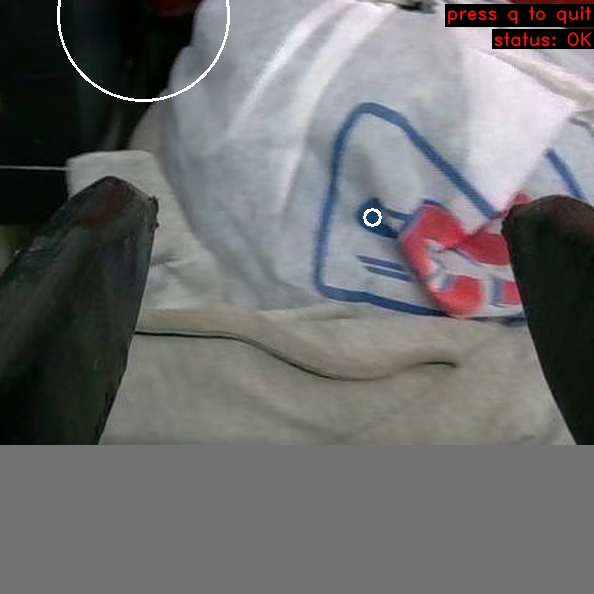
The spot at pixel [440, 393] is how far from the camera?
7.7 inches

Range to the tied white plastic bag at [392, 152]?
8.9 inches

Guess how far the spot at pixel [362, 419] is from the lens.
7.1 inches

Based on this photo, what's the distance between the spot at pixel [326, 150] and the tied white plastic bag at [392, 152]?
1.1 inches

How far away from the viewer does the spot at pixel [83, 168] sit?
8.7 inches

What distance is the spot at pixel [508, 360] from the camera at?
8.3 inches

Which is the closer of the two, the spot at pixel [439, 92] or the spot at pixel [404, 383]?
the spot at pixel [404, 383]

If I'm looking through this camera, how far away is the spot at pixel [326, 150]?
8.9 inches

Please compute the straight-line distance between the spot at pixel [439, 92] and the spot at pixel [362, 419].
5.5 inches

